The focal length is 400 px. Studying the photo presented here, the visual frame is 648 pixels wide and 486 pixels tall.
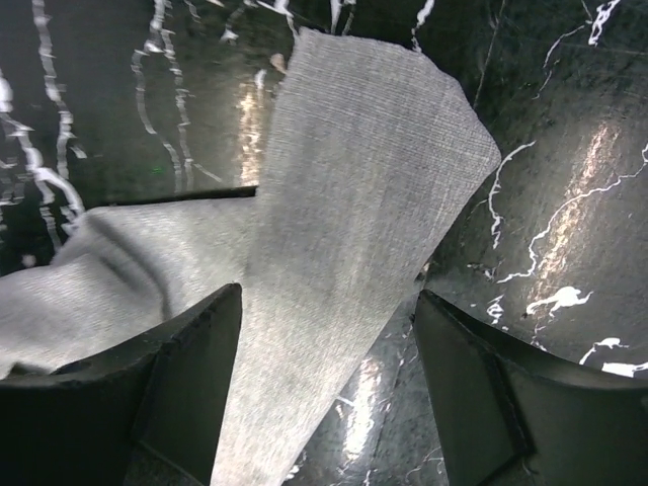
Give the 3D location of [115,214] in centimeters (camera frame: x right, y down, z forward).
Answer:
(-8.6, -1.4, 16.0)

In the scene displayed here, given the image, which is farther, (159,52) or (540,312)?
(540,312)

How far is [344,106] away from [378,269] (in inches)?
2.26

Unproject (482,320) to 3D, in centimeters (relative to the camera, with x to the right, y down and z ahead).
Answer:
(6.4, 3.0, 16.3)

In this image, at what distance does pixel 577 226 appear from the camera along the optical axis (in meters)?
0.14

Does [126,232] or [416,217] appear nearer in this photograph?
[416,217]

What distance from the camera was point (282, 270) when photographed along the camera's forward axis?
156 mm

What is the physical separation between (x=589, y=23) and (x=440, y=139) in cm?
5.3

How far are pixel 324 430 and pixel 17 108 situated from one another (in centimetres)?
19.9

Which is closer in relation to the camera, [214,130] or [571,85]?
[571,85]

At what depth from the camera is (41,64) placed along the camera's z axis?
0.467 feet

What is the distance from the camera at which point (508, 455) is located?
7.0 centimetres

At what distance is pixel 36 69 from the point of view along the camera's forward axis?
14.3 centimetres

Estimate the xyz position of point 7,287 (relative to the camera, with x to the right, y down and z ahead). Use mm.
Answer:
(-126, 16, 154)

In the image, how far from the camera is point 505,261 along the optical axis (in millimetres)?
151

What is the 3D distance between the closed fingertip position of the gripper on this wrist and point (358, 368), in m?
0.05

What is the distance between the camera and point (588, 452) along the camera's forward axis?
0.05 metres

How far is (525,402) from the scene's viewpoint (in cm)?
6.4

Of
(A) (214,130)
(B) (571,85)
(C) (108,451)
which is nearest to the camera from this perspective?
(C) (108,451)

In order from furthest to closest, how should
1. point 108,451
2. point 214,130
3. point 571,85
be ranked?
point 214,130, point 571,85, point 108,451

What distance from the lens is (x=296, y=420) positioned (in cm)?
18.2

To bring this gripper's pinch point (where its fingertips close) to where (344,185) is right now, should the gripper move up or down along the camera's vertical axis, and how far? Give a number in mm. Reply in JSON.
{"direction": "up", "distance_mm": 41}

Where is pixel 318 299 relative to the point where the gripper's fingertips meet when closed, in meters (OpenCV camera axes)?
(-0.002, 0.001, 0.007)

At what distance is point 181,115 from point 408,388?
0.15 meters

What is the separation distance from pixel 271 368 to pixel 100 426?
12.3cm

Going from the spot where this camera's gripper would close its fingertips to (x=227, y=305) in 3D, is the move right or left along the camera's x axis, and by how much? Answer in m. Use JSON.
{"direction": "left", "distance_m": 0.031}

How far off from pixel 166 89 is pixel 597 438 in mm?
152
